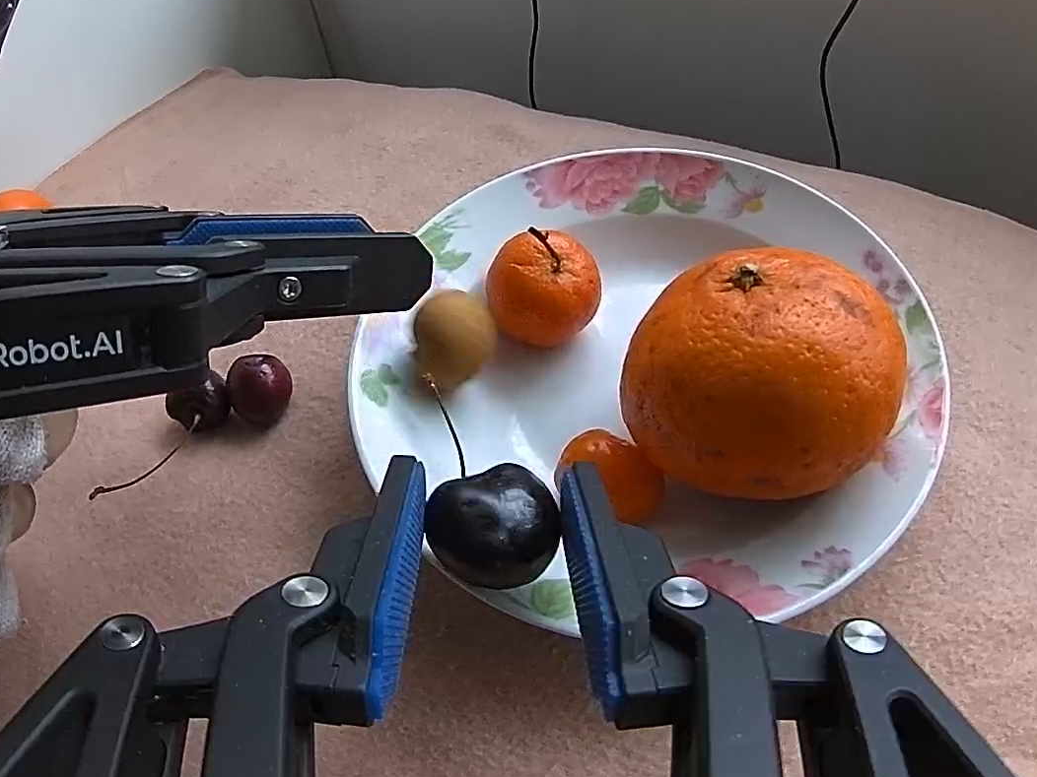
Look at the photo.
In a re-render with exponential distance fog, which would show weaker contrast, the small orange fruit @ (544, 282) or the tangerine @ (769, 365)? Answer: the small orange fruit
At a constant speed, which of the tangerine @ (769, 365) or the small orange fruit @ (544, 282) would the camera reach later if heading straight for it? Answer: the small orange fruit
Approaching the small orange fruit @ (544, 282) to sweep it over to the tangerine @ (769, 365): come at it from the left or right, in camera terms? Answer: left
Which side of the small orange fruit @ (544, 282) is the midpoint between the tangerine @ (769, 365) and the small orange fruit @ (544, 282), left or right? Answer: right
